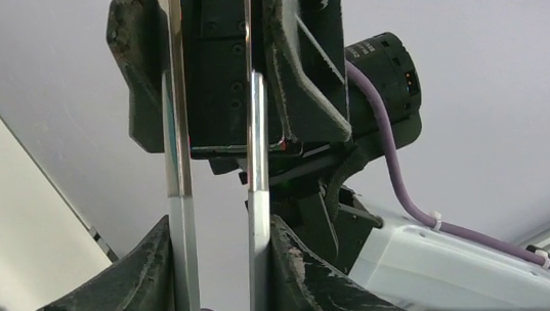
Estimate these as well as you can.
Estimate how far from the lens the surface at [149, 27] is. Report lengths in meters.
0.123
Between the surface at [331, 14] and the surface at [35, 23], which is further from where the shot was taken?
surface at [35, 23]
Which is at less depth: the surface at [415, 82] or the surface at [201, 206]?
surface at [415, 82]
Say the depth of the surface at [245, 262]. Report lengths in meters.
0.664
